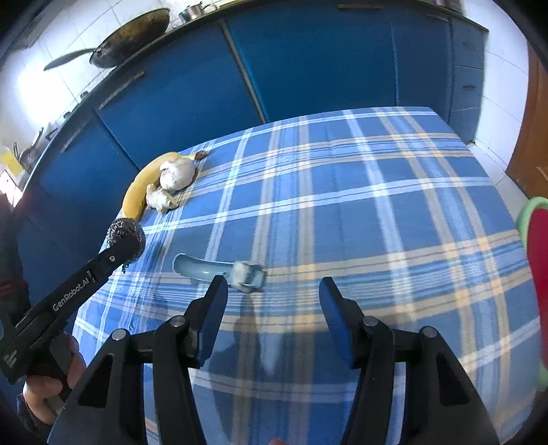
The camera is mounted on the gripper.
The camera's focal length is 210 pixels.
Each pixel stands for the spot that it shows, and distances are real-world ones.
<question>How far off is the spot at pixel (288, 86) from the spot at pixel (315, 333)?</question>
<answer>The distance is about 542 millimeters.</answer>
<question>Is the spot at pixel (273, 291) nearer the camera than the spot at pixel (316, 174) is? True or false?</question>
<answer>True</answer>
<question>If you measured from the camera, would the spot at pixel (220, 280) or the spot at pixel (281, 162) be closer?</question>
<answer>That's the spot at pixel (220, 280).</answer>
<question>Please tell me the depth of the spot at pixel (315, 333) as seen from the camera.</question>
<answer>About 119 millimeters.</answer>
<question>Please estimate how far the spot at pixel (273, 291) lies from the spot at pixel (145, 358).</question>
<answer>It's about 100 millimeters.</answer>
